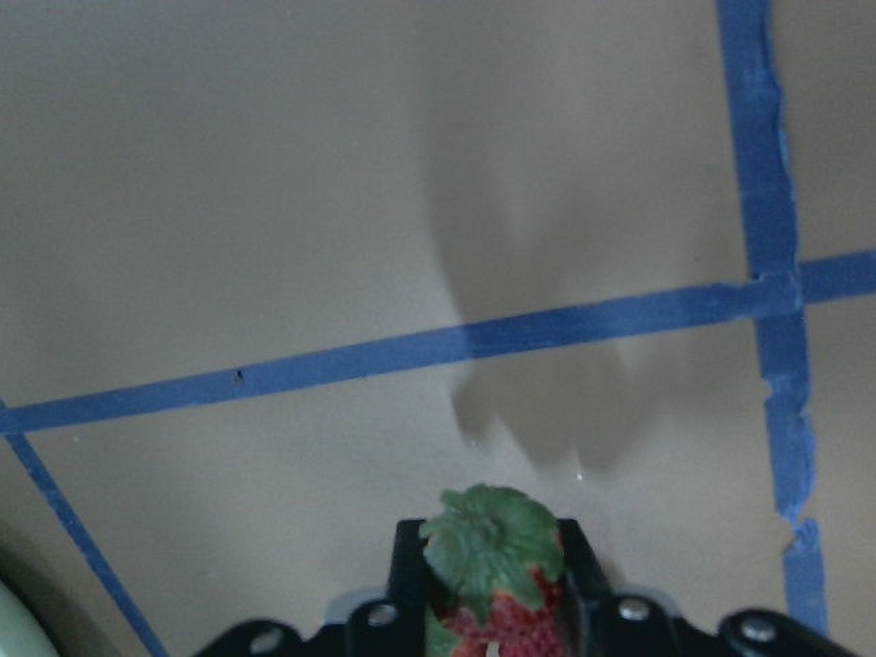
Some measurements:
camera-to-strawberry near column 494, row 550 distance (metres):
0.129
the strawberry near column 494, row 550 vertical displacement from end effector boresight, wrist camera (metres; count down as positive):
-0.016
